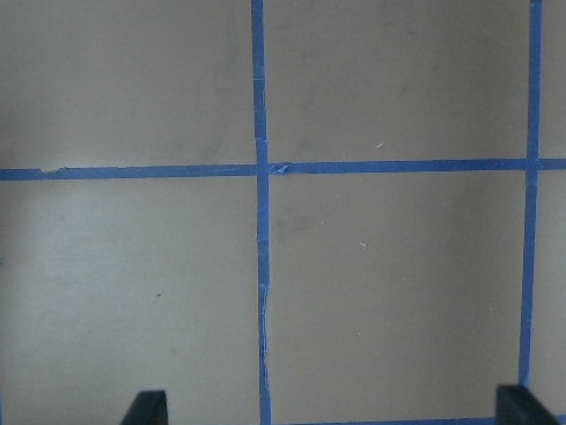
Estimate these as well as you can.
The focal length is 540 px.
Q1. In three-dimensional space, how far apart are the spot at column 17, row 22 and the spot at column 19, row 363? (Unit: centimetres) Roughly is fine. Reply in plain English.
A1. A string stretched from the spot at column 17, row 22 to the spot at column 19, row 363 would measure 29 cm.

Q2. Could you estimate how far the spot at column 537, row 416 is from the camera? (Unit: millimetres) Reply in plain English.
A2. The camera is separated from the spot at column 537, row 416 by 126 mm.

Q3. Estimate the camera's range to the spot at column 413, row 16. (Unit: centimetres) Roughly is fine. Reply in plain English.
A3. From the viewpoint of this photo, the spot at column 413, row 16 is 45 cm away.

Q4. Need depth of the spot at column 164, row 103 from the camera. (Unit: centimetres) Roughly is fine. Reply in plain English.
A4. From the viewpoint of this photo, the spot at column 164, row 103 is 45 cm away.

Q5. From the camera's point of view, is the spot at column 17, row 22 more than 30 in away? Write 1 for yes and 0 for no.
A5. 0

